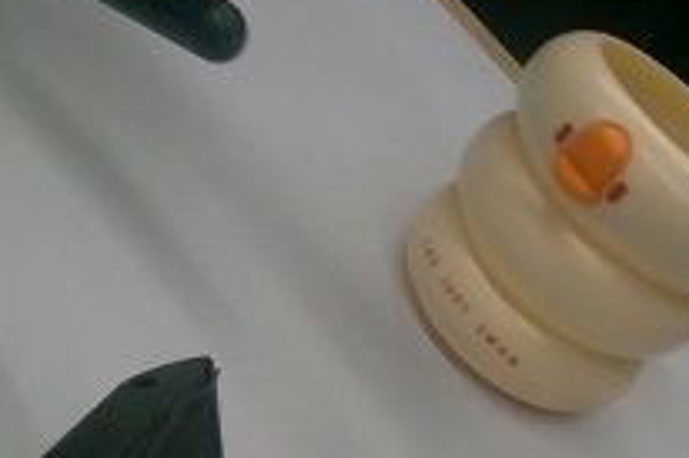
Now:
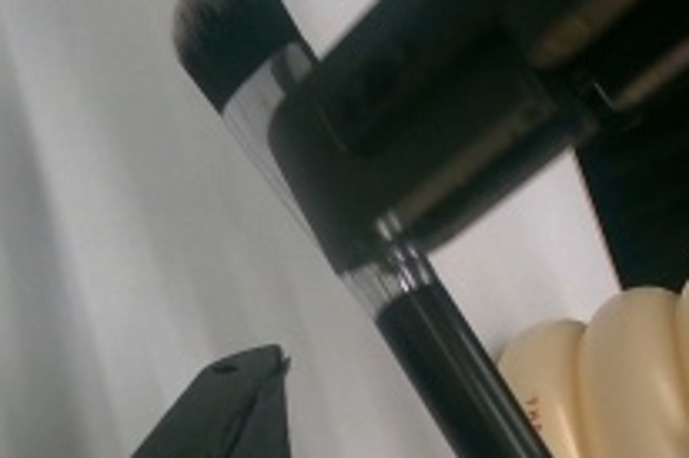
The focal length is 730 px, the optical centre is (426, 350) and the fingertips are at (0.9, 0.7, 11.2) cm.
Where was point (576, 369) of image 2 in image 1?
[464, 222]
